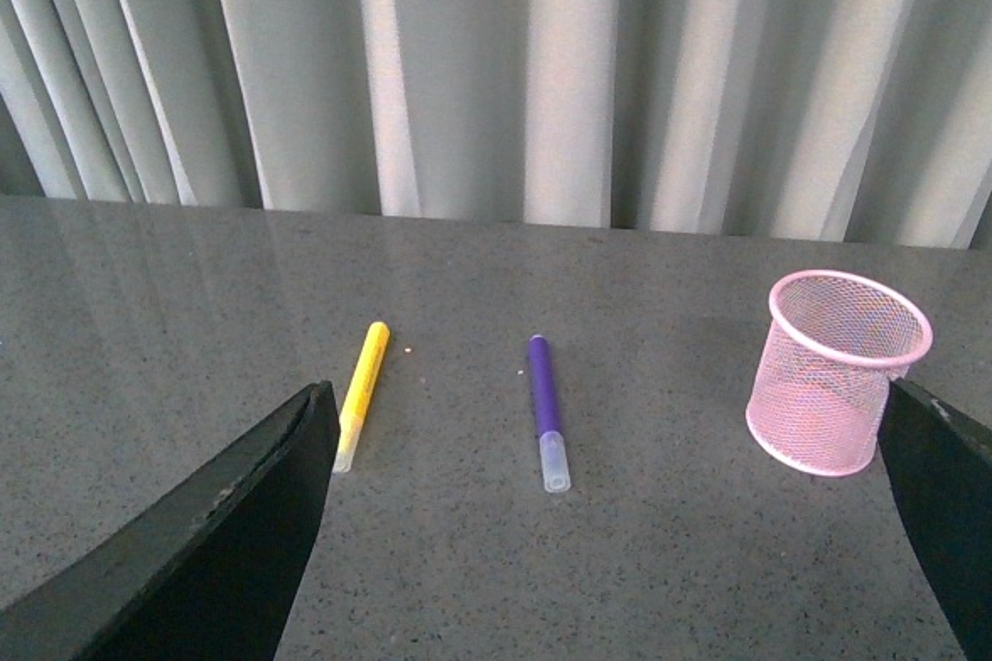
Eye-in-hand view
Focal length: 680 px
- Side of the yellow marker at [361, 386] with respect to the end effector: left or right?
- left
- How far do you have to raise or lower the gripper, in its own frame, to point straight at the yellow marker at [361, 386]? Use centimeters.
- down: 22.3 cm
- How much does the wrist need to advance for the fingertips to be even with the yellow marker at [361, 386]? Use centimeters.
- 26.9 cm
